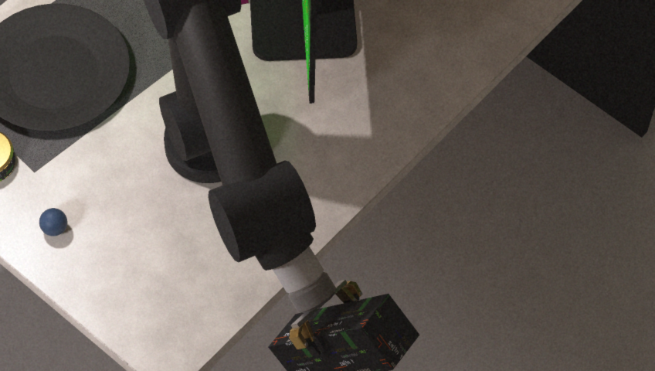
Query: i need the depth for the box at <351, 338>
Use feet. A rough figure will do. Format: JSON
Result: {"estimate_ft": 8}
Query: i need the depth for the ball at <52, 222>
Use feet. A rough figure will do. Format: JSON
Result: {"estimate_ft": 9}
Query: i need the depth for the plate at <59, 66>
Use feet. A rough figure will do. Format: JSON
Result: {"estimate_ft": 10}
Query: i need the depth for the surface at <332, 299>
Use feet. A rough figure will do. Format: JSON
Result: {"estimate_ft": 13}
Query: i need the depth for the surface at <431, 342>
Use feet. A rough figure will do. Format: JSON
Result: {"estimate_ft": 12}
